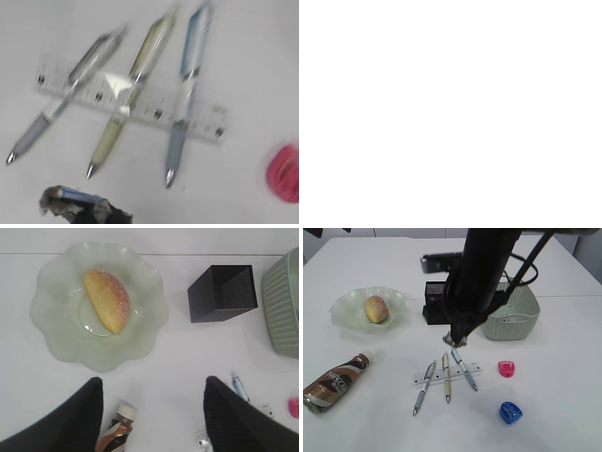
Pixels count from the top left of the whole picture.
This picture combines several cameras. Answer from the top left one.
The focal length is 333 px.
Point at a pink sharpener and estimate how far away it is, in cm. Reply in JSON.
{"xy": [292, 172], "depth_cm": 25.8}
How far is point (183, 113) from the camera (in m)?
0.27
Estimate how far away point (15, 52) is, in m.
0.29
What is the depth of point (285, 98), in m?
0.27
